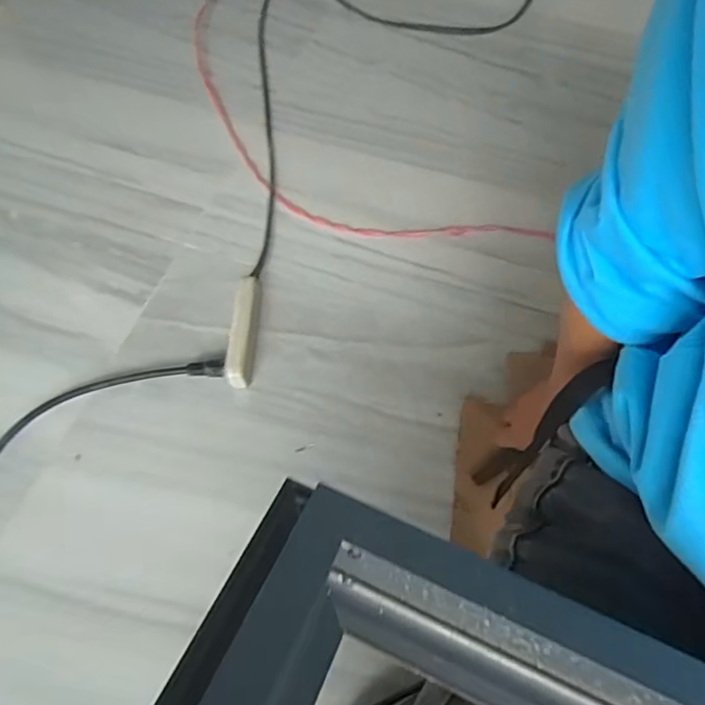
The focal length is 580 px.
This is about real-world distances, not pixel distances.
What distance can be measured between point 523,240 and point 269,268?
362 mm

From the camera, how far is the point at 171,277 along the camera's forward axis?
0.803 m

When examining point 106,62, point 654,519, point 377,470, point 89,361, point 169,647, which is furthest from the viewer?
point 106,62

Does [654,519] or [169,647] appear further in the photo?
[169,647]

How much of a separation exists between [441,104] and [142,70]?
522 mm

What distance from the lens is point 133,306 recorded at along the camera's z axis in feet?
2.594

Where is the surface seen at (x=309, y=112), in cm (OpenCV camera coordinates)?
(-7.2, -39.7, 95.4)

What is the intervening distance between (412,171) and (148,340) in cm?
46.4

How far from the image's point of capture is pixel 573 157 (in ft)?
2.923

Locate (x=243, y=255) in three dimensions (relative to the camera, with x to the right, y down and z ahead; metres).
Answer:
(-0.153, -0.136, 0.812)

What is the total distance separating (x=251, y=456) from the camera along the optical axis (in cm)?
68.0

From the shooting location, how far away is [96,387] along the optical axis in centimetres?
70.8

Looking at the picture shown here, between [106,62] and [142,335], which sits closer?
[142,335]

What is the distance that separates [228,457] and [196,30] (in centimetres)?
78.2

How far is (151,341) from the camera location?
0.756 metres

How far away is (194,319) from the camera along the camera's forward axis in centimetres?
77.2

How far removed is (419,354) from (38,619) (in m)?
0.518

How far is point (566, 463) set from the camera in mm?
332

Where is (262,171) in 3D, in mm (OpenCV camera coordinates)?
(-139, -280, 891)

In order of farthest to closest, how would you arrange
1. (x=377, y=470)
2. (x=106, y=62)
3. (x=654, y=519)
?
(x=106, y=62)
(x=377, y=470)
(x=654, y=519)

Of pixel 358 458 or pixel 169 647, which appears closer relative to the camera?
pixel 169 647

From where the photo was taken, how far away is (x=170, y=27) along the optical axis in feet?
3.494

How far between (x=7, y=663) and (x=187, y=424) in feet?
0.958
